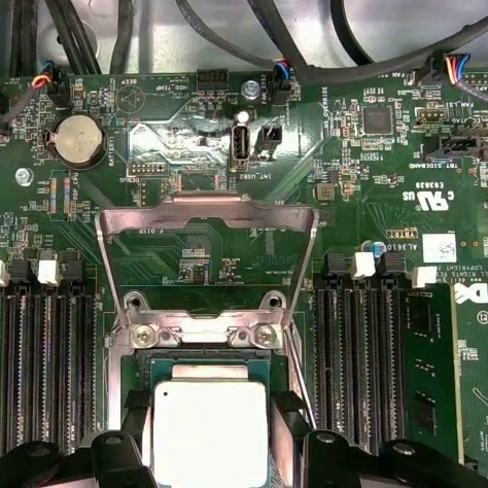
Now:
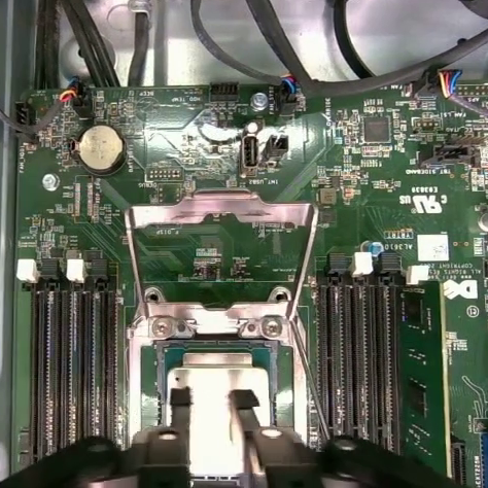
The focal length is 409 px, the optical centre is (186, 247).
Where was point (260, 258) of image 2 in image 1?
[252, 260]
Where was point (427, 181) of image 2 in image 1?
[433, 176]
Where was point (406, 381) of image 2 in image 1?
[412, 394]
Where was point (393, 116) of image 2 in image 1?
[395, 106]
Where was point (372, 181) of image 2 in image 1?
[373, 176]
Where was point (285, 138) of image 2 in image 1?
[279, 129]
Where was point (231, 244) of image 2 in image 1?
[220, 244]
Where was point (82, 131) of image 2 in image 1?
[59, 121]
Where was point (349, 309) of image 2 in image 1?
[349, 315]
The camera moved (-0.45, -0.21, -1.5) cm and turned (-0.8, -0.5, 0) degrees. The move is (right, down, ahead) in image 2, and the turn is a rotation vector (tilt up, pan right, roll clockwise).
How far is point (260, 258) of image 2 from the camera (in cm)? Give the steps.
In image 1: (252, 260)
Lens distortion: small
Without the rotation = (252, 260) rotated by (0.8, 0.5, 0) degrees = (256, 254)
Shift in x = 256 − 260 = -4 px, too small to triangulate
Estimated depth ≈ 17.8 cm
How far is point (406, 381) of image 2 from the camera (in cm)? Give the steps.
In image 1: (412, 394)
Lens distortion: small
Without the rotation = (412, 394) rotated by (0.8, 0.5, 0) degrees = (416, 388)
Shift in x = 416 − 406 = 10 px
Pixels from centre = 416 − 186 = 230 px
Depth = (focal length × move right − pixels from centre × move ahead) ÷ shift = (409 × (-0.45) − 230 × (-1.5)) ÷ 10 = (-184.05 − (-345)) ÷ 10 = 160.95 ÷ 10 = 16.1 cm
